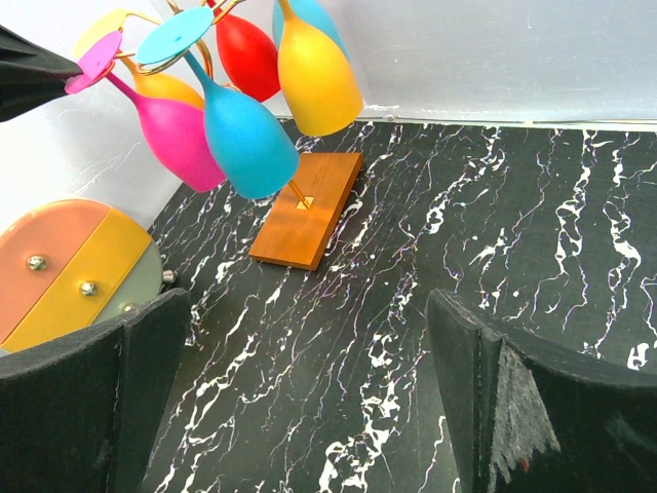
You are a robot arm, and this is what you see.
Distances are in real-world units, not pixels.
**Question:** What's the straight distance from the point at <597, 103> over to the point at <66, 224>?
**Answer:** 71.5 centimetres.

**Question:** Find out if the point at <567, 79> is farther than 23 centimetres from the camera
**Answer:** Yes.

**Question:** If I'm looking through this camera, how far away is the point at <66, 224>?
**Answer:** 52.6 centimetres.

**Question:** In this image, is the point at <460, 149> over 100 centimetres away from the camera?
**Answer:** No.

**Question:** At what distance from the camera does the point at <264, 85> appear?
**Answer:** 55.6 centimetres.

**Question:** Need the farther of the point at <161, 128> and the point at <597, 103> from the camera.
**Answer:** The point at <597, 103>.

